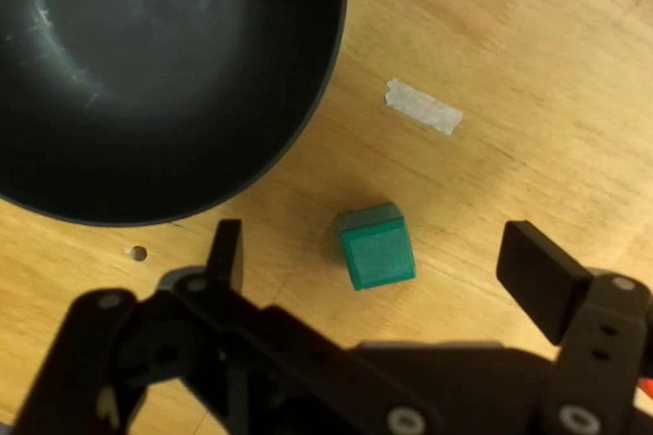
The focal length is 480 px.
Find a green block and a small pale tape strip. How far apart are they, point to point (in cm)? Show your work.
Green block: at (380, 252), depth ≈ 23.1 cm
Small pale tape strip: at (424, 106), depth ≈ 23.9 cm
Offset in the image plane ≈ 7.6 cm
Depth offset = 23.9 − 23.1 = 0.8 cm
Total distance = √(offset in the image plane² + depth offset²) = √(7.6² + 0.8²) = 7.6 cm
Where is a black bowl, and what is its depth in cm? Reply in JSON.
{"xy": [234, 155], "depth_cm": 21.2}
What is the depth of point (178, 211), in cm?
19.6
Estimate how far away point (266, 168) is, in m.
0.187
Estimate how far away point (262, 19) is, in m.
0.219
